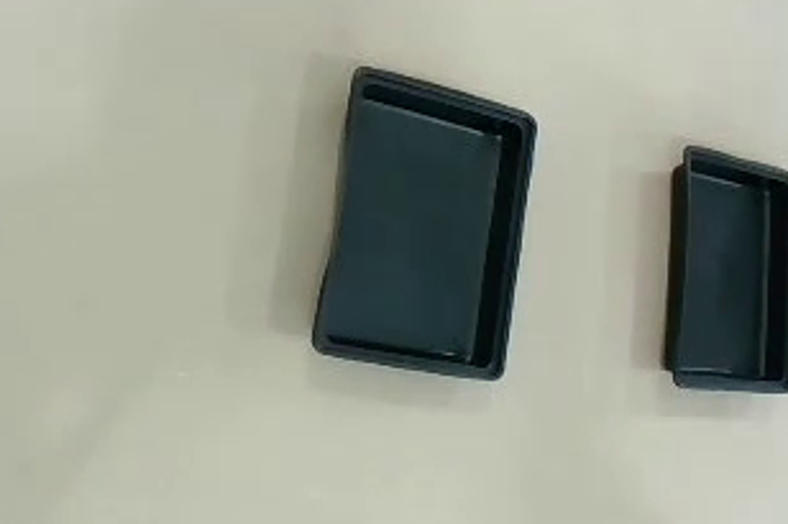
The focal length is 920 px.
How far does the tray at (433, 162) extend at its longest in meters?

I'd guess 0.189 metres.

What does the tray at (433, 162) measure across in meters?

0.128 metres, roughly.

